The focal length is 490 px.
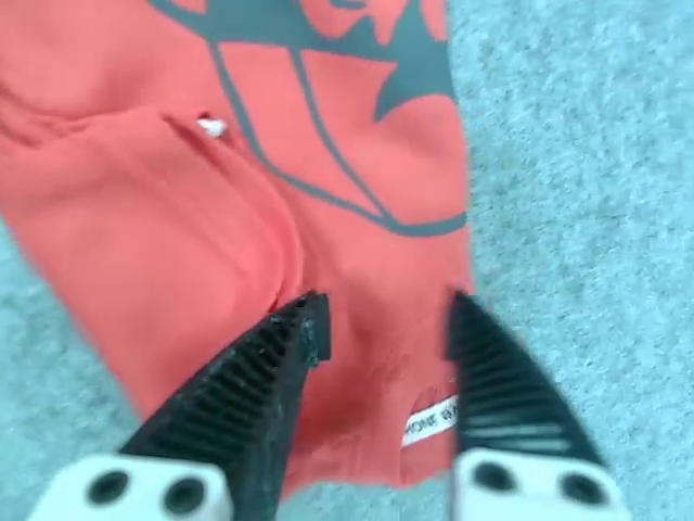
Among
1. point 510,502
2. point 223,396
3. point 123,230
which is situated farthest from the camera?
point 123,230

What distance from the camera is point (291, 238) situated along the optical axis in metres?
0.14

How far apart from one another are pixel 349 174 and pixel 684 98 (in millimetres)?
126

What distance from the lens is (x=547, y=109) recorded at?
0.16 m

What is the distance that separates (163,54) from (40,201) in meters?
0.05

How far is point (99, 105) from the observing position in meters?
0.13

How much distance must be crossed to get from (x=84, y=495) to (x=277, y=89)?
0.352 ft

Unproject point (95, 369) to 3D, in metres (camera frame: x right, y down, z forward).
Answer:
(-0.081, 0.038, 0.164)

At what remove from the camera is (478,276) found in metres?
0.18

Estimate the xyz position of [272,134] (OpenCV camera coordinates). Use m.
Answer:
(-0.020, -0.035, 0.142)

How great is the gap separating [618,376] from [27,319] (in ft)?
0.79

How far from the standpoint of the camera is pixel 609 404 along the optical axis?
0.24 m

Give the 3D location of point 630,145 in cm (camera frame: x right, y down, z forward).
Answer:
(10.4, -3.9, 17.8)

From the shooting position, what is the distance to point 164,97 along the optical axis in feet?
0.44

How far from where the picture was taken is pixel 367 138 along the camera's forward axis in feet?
0.48

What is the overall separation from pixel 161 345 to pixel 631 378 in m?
0.21

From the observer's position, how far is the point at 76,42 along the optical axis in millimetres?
124

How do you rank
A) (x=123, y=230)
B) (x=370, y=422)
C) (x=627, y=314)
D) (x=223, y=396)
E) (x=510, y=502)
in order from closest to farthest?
(x=510, y=502) < (x=223, y=396) < (x=123, y=230) < (x=370, y=422) < (x=627, y=314)

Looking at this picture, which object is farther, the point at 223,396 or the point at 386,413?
the point at 386,413

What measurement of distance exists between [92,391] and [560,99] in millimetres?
184

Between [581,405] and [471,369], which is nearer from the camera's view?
[471,369]

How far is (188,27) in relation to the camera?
12.8 centimetres

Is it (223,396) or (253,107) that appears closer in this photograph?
(223,396)
